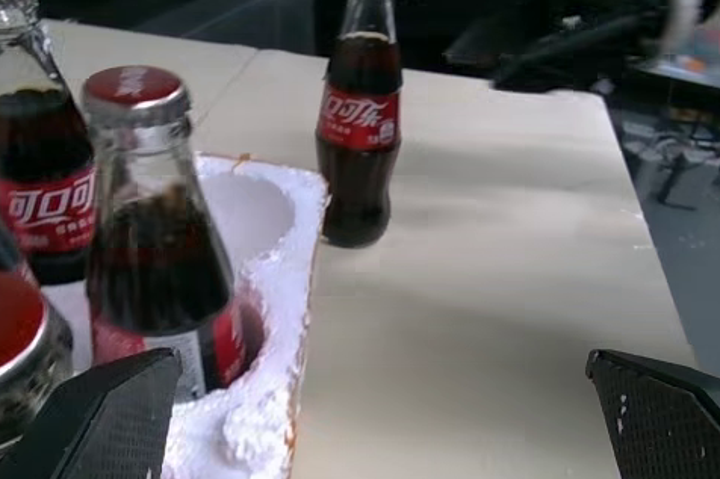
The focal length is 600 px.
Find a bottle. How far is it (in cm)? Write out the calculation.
Pixel: (359, 138)
Edges: (323, 101), (399, 103)
Span in the image = sqrt((399 - 323)^2 + (103 - 101)^2) = 76 px
True span ≈ 4.6 cm
Distance = focal length * true span / span in the image = 600 * 4.6 / 76 = 36.3 cm
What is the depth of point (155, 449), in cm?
9.1
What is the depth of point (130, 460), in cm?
8.1
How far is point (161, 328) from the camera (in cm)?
18.5
